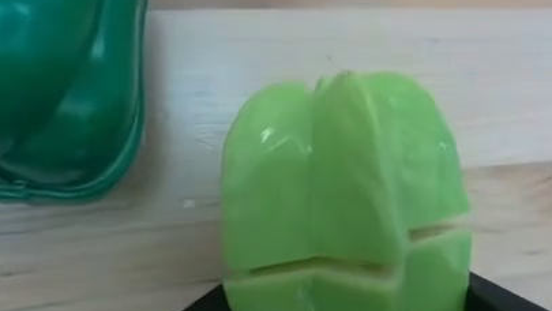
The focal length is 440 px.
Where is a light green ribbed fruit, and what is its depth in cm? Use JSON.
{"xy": [342, 254], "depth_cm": 7.5}
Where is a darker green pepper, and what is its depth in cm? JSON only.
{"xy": [4, 75], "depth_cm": 6.2}
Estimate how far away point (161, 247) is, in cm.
10.4
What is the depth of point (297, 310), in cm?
7.8
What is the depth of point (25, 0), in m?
0.063
